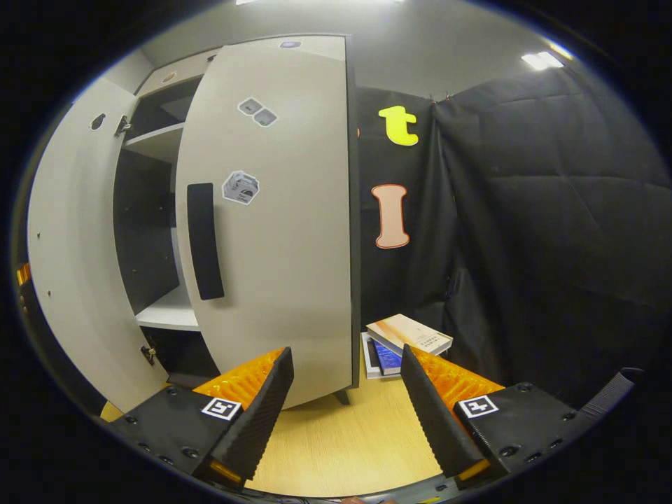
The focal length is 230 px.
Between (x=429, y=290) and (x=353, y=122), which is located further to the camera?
(x=429, y=290)

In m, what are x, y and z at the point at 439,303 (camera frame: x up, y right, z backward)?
(-0.291, 0.519, -1.010)

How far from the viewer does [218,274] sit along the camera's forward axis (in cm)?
27.0

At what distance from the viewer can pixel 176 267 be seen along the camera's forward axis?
57.9cm

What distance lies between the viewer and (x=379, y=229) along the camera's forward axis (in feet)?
2.996

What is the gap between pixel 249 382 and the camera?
9.2cm

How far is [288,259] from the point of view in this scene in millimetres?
330

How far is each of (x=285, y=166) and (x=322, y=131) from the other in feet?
0.302

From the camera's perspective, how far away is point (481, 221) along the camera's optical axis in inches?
30.89

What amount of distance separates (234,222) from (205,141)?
0.478ft

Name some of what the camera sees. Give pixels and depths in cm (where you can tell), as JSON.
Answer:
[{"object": "dark vertical handle", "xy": [205, 241], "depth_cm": 25.3}, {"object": "wooden floor", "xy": [345, 441]}, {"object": "shoe cabinet", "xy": [156, 231], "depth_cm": 47.1}]

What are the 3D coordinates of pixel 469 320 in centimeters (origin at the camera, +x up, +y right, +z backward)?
(-36.8, 63.3, -88.5)

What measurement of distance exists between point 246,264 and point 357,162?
253mm

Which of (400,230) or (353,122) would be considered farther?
(400,230)

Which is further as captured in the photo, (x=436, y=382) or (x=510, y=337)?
(x=510, y=337)

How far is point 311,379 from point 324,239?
312 millimetres

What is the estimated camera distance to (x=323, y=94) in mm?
292

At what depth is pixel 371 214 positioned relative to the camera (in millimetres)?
897
